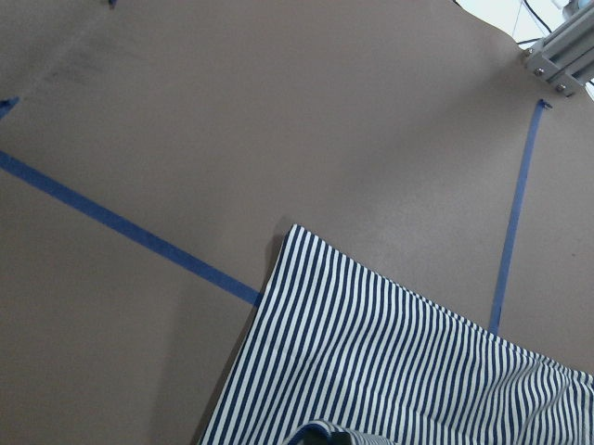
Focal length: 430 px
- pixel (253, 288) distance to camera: 30.3 centimetres
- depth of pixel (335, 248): 33.2 centimetres
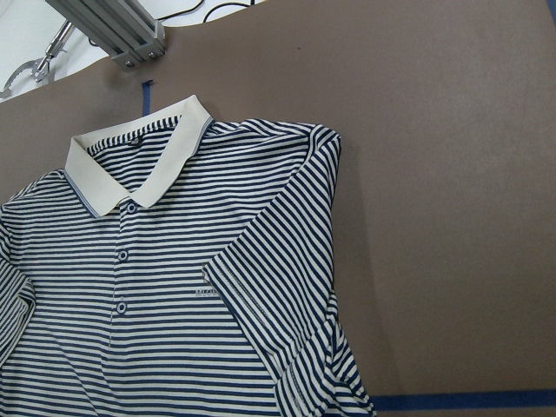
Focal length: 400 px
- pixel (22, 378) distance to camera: 40.1 centimetres
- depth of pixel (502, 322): 26.8 centimetres
